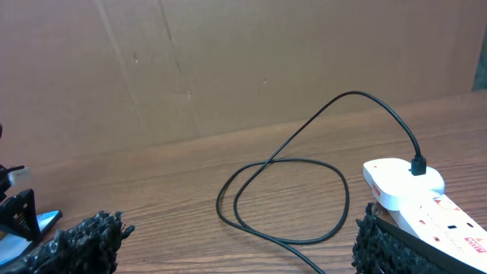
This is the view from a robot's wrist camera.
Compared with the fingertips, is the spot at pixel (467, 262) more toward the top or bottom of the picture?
bottom
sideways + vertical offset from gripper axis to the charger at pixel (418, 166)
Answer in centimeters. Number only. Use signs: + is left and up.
[-20.0, -7.5]
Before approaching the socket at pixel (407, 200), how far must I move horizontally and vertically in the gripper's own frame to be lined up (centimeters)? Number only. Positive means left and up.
[-18.7, -11.1]
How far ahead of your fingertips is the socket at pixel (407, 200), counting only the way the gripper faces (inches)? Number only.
6.0
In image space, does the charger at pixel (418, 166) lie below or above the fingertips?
above
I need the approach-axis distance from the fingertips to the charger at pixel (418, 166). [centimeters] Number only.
16.8
